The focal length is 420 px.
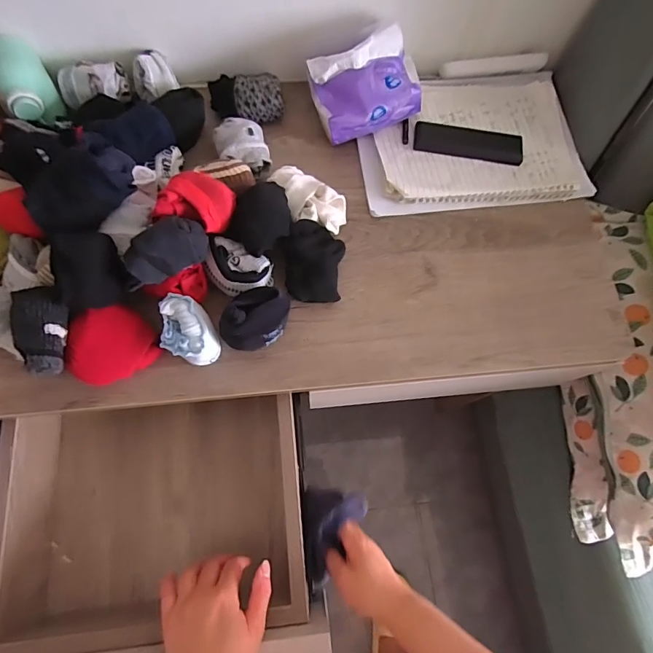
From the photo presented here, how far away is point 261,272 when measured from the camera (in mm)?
446

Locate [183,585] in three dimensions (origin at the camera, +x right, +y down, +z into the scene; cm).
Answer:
(-14.3, 25.9, 41.9)

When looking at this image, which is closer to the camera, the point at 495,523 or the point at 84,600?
the point at 84,600

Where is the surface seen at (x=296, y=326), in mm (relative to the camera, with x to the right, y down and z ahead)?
(-33, 0, 472)

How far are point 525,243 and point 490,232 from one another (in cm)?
4.5

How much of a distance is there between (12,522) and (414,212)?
575mm

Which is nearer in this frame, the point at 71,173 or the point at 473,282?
the point at 71,173

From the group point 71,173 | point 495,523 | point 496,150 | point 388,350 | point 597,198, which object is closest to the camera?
point 71,173

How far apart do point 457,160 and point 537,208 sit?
0.388 ft

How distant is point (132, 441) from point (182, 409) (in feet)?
0.240

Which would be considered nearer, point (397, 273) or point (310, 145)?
point (397, 273)

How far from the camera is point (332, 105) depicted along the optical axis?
0.512m

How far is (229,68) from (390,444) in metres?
0.854

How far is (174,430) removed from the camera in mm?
555

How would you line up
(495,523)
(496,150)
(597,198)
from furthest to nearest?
(495,523)
(597,198)
(496,150)

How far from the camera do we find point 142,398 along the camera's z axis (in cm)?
45.2

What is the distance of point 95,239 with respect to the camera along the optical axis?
1.233 feet

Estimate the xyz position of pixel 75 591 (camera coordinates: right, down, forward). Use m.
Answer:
(-0.294, 0.310, 0.491)

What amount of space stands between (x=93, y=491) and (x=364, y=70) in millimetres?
612

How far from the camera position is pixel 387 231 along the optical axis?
1.687 ft

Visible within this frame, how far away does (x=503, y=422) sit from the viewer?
83.2 cm

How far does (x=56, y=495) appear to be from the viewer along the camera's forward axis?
20.70 inches

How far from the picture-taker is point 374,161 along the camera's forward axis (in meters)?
0.537
